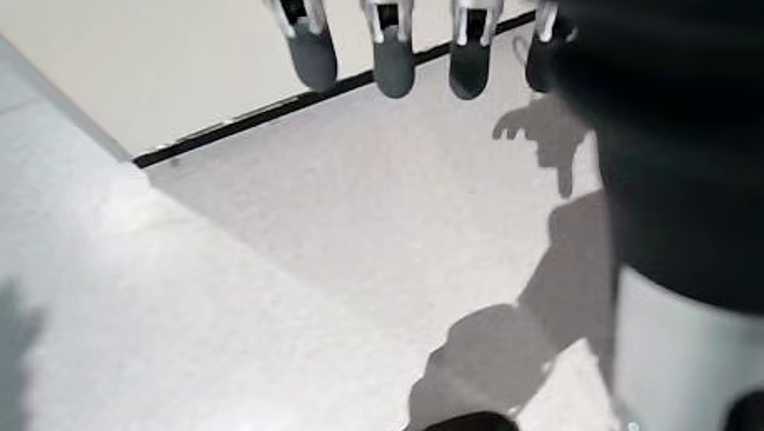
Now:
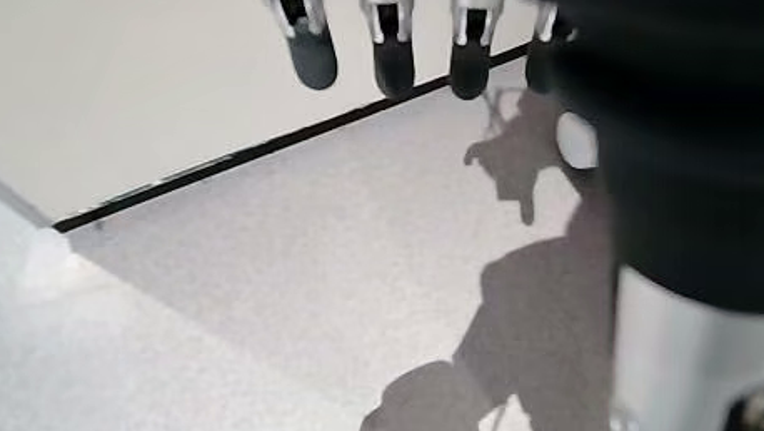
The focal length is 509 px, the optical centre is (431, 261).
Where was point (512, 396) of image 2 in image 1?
[578, 344]
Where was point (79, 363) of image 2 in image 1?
[161, 291]
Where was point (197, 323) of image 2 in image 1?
[270, 258]
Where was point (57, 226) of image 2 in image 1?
[137, 161]
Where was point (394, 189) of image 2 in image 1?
[462, 131]
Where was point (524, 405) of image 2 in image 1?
[590, 353]
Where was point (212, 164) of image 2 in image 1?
[280, 105]
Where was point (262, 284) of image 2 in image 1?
[331, 224]
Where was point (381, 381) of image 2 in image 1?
[446, 321]
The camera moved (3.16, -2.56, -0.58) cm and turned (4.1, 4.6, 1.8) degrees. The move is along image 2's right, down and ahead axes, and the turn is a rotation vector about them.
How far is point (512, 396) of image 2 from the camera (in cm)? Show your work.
Match in image 1: (578, 344)
Lens distortion: small
Corrected for the turn = (578, 344) rotated by (-4.1, -4.6, -1.8) degrees = (539, 376)
Parallax in x = 539 - 512 = 27 px
Pixels from centre = 539 - 431 = 108 px
Depth = (focal length · move right - pixels from centre · move ahead) / parallax = (509 · 3.16 - 108 · (-0.58)) / 27 = (1608.44 - (-62.64)) / 27 = 1671.08 / 27 = 61.9 cm
